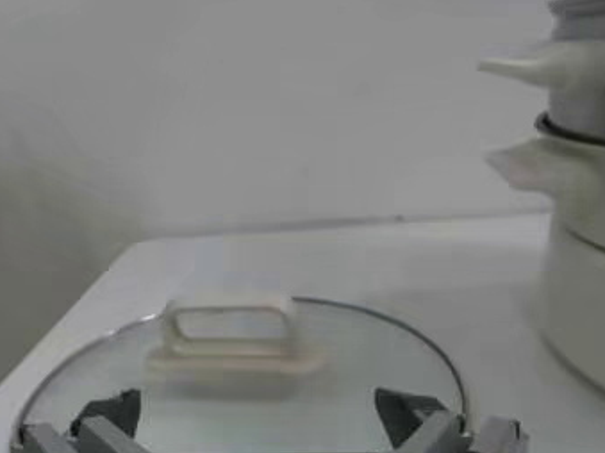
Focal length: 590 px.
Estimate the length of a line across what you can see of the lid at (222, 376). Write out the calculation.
Physical size ≈ 28.7 cm
Edges: (46, 380), (455, 373)
Size in the image = √((455 − 46)² + (380 − 373)²) = 409 px
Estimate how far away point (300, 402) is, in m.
0.37
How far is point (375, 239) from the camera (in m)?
0.64
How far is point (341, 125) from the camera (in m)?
0.67
